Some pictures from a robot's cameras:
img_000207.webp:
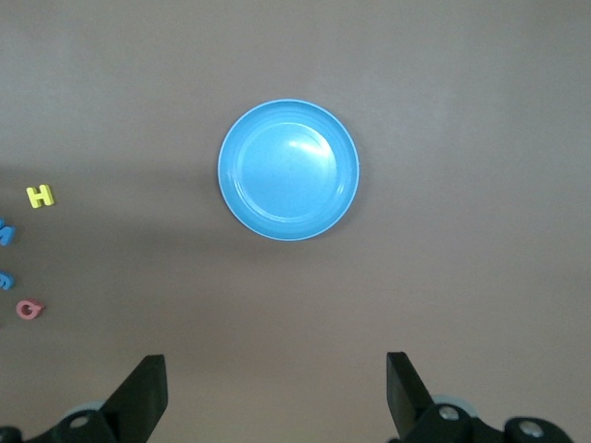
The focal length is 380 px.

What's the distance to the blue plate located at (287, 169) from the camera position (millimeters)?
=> 541
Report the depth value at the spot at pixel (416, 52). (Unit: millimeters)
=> 511
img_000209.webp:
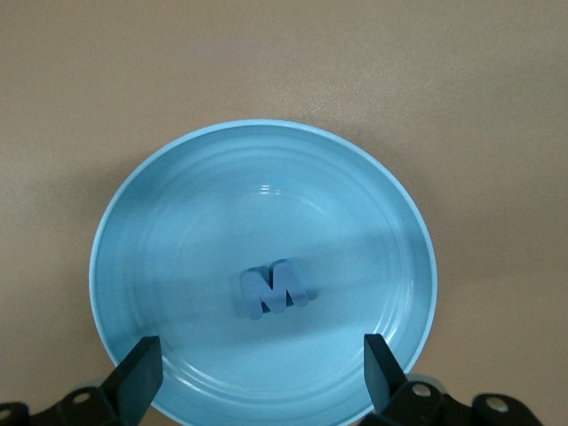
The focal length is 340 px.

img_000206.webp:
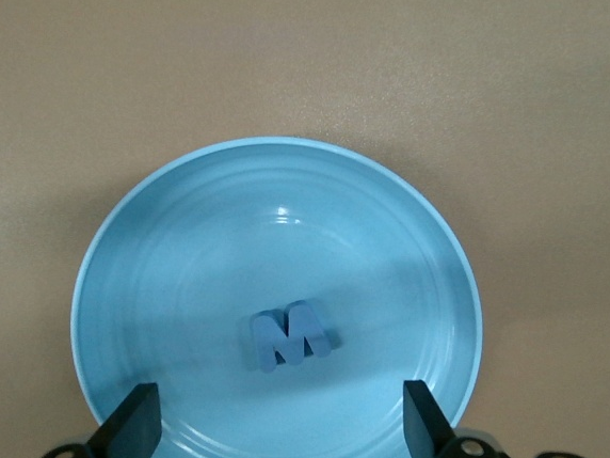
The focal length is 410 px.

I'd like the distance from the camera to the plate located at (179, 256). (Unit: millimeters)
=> 209
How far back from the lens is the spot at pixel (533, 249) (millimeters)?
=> 212
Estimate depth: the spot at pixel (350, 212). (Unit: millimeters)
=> 203
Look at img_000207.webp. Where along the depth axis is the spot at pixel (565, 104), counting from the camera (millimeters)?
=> 514
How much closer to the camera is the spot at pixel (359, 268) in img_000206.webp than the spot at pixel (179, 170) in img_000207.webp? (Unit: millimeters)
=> 343
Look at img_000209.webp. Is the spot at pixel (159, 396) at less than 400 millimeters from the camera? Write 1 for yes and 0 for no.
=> 1
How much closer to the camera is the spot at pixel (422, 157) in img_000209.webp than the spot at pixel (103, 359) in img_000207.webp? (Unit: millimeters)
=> 410
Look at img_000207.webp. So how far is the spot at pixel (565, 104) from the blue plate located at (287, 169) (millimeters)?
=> 401
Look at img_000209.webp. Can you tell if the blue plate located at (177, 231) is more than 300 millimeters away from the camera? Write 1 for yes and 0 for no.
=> 0
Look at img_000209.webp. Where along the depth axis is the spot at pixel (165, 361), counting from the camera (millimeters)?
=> 217
